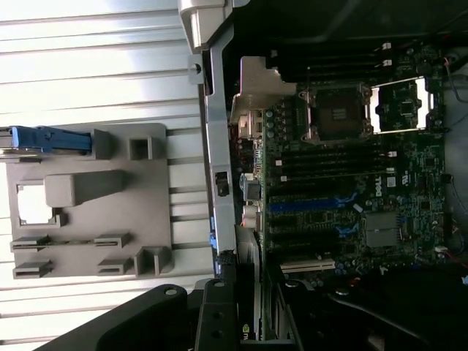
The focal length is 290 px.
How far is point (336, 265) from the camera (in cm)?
38.7
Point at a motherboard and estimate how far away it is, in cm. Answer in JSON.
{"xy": [353, 179], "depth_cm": 38.4}
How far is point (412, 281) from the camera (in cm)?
35.5
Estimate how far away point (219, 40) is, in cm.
23.7
